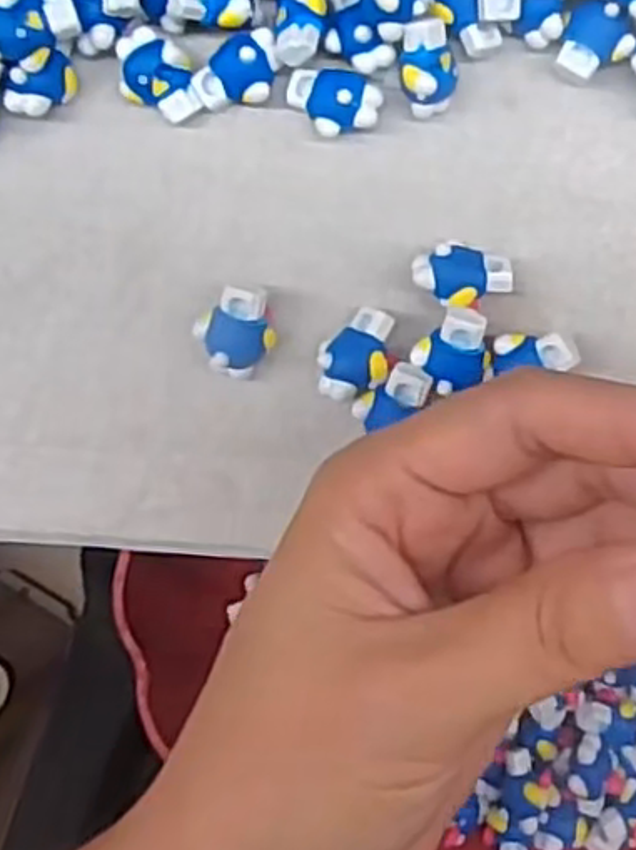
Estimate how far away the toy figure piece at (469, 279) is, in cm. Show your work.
Endpoints: (411, 269), (514, 281)
Real span: about 2.3 cm
Span in pixels = sqrt((514 - 411)^2 + (281 - 269)^2) = 104 px
Focal length: about 1010 px
Distance from the camera = focal length * real span / span in pixels = 1010 * 2.3 / 104 = 22.3 cm
